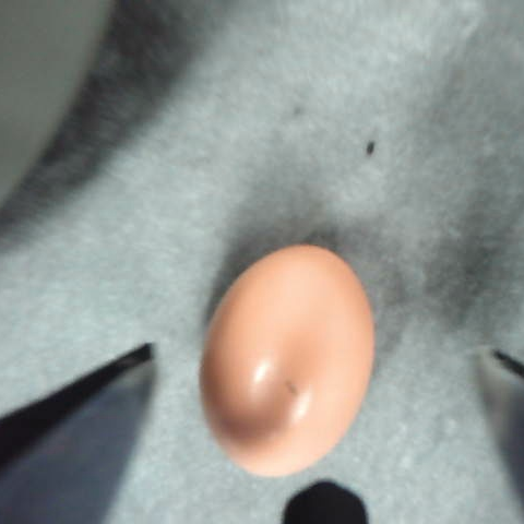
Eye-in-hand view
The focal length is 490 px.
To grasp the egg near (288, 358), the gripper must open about 4.3 cm.
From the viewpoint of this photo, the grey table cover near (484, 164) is 14.4 cm away.
